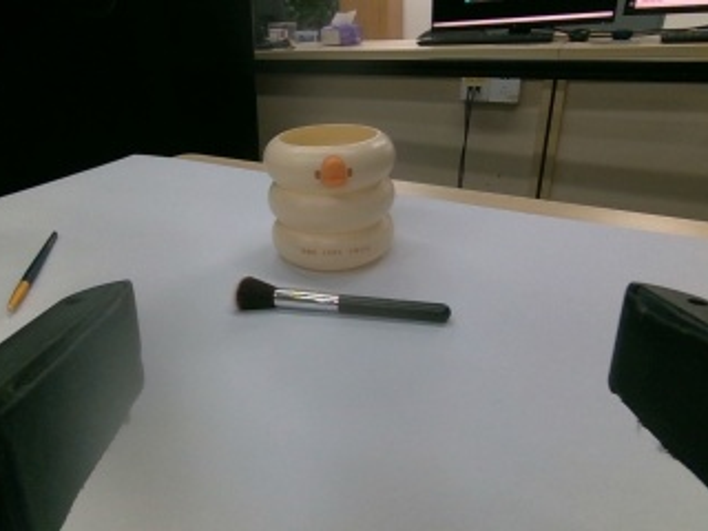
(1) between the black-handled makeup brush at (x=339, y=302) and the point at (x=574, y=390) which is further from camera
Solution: black-handled makeup brush at (x=339, y=302)
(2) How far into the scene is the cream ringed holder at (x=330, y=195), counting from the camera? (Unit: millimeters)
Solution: 351
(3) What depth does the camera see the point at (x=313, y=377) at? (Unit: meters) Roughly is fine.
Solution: 0.27
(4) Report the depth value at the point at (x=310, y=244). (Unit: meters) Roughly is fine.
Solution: 0.37
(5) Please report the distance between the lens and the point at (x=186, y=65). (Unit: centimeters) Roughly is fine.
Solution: 146
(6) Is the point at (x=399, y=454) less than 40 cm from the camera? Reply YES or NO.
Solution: YES
